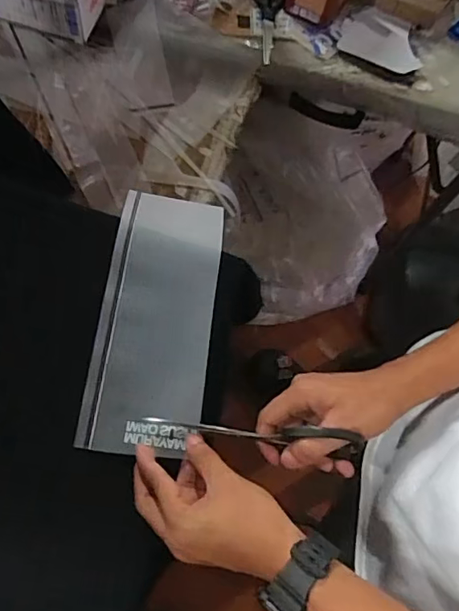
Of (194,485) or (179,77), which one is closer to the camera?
(194,485)

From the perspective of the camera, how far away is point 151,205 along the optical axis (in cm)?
53.9

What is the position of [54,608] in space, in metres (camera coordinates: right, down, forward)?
(-0.150, 0.254, 0.419)

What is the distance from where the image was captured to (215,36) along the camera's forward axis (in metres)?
0.74

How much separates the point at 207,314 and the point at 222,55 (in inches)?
17.78

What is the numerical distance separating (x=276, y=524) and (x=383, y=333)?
1264 millimetres

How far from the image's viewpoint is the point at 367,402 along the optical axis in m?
0.43

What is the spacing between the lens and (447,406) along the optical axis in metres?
0.46

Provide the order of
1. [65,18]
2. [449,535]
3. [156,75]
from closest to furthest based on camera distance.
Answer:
1. [449,535]
2. [65,18]
3. [156,75]

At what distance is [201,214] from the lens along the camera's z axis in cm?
55.0

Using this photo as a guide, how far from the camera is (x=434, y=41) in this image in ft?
2.58

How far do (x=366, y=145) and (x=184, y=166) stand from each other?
697 millimetres

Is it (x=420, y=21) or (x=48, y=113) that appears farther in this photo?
(x=420, y=21)

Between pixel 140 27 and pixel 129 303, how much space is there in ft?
1.56

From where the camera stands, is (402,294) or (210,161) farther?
(402,294)

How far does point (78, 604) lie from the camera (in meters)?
0.42

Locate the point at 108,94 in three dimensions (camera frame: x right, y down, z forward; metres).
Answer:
(-0.184, -0.315, 0.734)

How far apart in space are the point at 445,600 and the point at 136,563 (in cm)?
25.4

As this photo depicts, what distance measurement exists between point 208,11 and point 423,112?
1.127 ft

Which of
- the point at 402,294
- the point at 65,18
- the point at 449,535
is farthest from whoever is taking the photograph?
the point at 402,294

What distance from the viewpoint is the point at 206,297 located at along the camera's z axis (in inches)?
19.72

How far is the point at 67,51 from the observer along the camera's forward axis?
0.73 m

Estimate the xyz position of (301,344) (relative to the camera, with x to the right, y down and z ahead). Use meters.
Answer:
(0.178, 0.099, 1.371)
